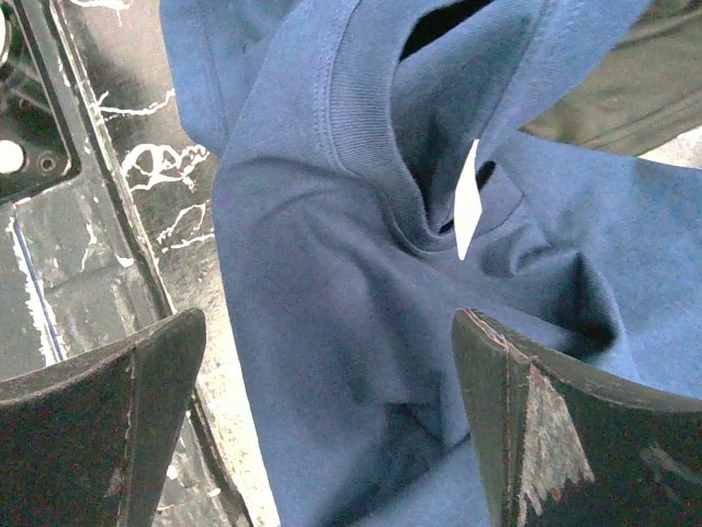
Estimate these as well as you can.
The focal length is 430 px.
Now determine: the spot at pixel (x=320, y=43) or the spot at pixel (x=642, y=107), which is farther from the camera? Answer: spot at pixel (x=642, y=107)
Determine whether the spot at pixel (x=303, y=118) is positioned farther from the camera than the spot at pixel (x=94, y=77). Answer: no
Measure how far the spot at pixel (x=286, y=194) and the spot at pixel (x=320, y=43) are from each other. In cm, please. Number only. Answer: 5.7
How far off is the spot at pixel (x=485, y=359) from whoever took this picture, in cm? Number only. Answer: 11.7
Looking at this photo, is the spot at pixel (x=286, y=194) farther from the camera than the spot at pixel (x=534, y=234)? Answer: no
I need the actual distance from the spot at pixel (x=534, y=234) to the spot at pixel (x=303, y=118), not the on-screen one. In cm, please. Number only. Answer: 14.2
